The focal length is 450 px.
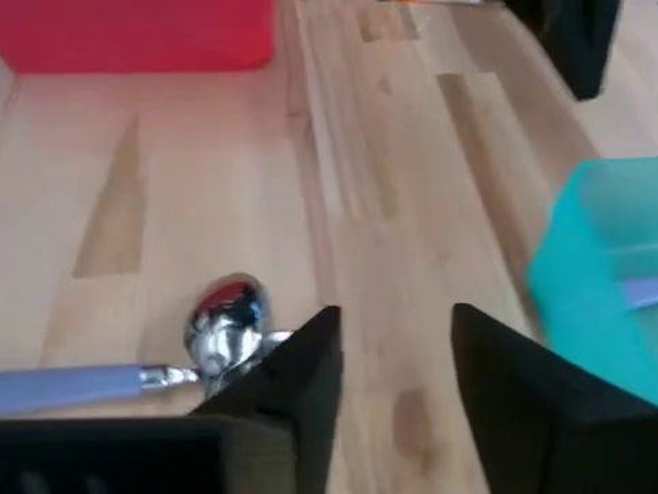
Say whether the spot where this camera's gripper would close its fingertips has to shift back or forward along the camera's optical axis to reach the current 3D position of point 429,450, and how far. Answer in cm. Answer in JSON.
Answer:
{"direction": "forward", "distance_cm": 7.2}

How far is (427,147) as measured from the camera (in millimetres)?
267

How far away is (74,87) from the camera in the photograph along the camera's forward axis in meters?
0.289

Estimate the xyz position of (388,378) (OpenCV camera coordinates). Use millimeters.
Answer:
(27, 58, 196)

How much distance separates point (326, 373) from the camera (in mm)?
77

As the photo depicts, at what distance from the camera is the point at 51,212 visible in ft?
0.787

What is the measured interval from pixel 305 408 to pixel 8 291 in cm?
21.2

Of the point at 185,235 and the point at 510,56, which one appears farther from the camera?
the point at 510,56

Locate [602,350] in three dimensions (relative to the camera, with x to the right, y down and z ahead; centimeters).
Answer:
(10.4, 3.9, 16.2)

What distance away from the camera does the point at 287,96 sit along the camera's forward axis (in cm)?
28.8

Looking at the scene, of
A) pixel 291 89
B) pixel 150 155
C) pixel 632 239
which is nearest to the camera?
pixel 632 239

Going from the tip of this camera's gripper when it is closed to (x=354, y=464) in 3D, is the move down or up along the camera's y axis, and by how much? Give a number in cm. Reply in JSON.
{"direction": "down", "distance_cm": 6.9}

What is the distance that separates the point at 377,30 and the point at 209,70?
12.6 centimetres

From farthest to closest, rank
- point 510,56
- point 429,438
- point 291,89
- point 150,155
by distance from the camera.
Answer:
point 510,56
point 291,89
point 150,155
point 429,438

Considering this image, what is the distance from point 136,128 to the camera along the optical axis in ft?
0.891

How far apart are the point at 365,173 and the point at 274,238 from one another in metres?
0.066

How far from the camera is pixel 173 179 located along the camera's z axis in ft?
0.826

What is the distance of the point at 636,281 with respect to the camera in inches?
8.40

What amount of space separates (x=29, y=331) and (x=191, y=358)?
7.5cm

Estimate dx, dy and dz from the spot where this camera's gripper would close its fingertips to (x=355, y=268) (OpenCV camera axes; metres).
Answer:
(-0.004, -0.008, 0.116)

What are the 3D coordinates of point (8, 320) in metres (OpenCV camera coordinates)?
(-0.144, 0.033, 0.208)

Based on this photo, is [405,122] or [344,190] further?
[405,122]

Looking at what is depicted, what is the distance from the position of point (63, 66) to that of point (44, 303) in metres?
0.164

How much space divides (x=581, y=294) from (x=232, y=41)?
24.1cm

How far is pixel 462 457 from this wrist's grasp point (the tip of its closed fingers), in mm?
105

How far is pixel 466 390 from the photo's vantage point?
0.090 meters

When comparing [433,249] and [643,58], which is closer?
[433,249]
